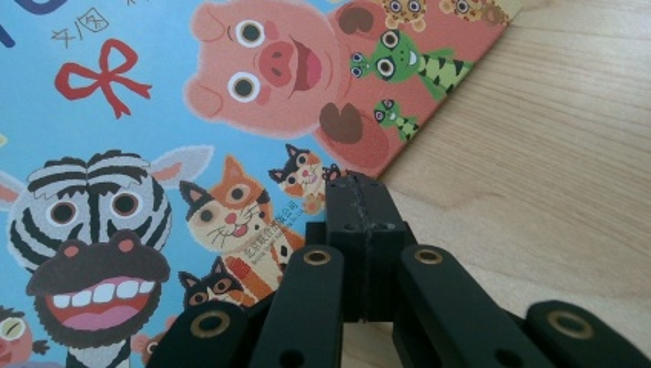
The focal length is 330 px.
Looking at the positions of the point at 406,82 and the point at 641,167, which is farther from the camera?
the point at 406,82

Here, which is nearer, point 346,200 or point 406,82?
point 346,200

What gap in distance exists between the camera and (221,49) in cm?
14.3

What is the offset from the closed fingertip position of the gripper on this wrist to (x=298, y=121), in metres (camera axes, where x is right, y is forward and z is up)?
(-0.020, 0.028, 0.033)

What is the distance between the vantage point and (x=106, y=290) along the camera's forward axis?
11.9 centimetres

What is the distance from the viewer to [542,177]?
10.9 centimetres

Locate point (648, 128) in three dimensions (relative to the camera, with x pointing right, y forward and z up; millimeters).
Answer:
(104, 107, 18)

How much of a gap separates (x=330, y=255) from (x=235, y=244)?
0.067 m

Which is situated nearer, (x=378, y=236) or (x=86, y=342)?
(x=378, y=236)

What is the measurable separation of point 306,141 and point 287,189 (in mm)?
22

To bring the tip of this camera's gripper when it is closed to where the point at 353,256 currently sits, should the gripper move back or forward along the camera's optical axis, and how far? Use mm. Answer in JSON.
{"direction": "back", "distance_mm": 39}

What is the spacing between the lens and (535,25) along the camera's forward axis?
137 millimetres

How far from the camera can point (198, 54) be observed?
0.141 m

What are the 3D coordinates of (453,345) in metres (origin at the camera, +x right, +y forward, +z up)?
(0.018, 0.046, -0.023)

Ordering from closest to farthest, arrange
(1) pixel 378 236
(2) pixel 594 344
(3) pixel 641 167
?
(2) pixel 594 344 → (1) pixel 378 236 → (3) pixel 641 167

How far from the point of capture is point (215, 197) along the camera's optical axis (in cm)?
13.1

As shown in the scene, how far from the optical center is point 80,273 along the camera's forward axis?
119mm

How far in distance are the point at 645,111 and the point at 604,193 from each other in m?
0.036

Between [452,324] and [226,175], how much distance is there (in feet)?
0.344

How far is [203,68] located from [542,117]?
5.24 inches

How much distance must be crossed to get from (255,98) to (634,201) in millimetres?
135

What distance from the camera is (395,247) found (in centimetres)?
7.2

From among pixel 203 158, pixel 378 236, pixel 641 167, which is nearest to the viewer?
pixel 378 236

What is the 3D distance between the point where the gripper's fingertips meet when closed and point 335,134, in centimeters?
3.9

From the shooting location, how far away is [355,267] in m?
0.074

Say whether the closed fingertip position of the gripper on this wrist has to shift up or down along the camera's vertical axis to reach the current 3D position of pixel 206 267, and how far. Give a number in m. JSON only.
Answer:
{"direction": "down", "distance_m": 0.025}

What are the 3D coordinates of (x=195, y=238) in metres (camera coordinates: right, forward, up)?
(-0.049, 0.126, -0.021)
